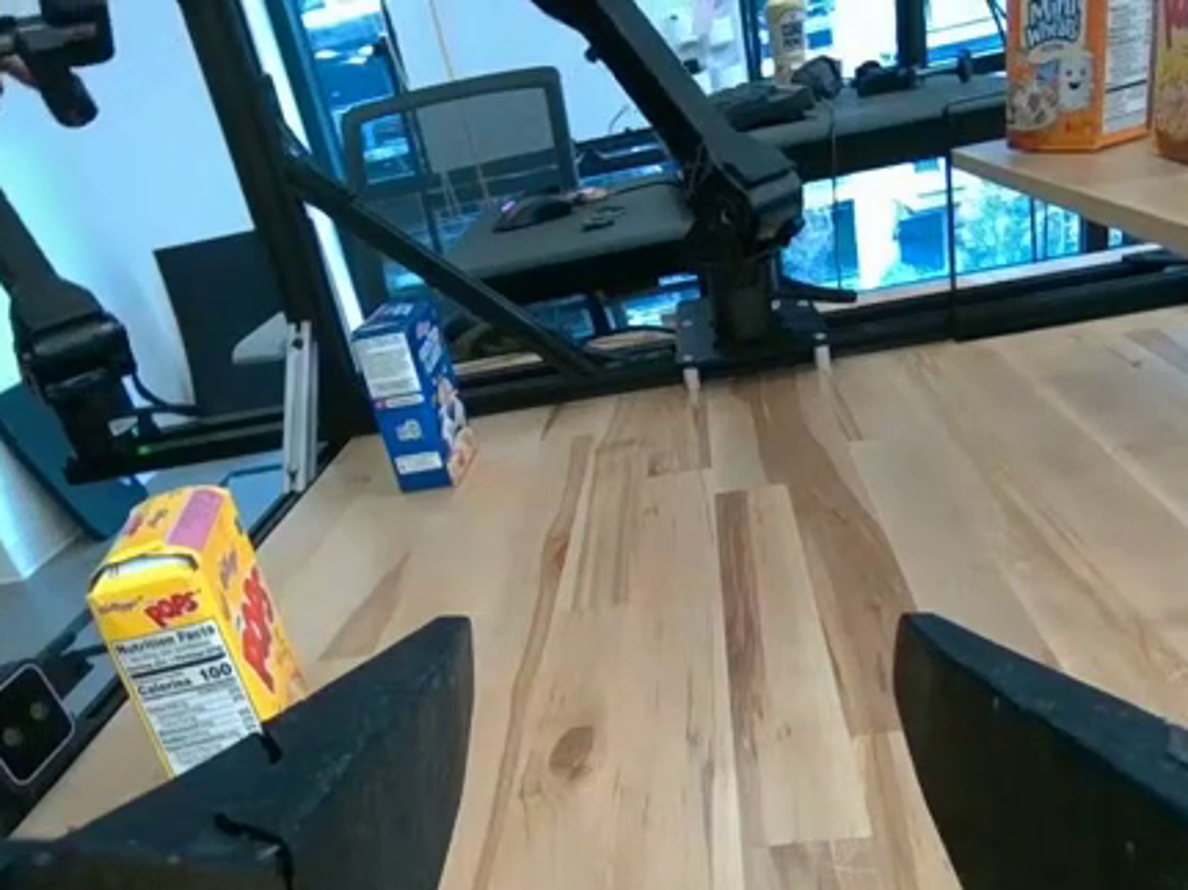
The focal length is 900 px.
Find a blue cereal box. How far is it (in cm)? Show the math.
Position in the image: (401, 343)
Edge pixels: (385, 303), (446, 486)
Span in pixels = √((446 - 385)² + (486 - 303)²) = 193 px
True span ≈ 13.4 cm
Distance from the camera = focal length × true span / span in pixels = 900 × 13.4 / 193 = 62.5 cm
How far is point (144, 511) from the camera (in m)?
0.344
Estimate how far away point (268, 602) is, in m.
0.377
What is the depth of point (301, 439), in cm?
73.3
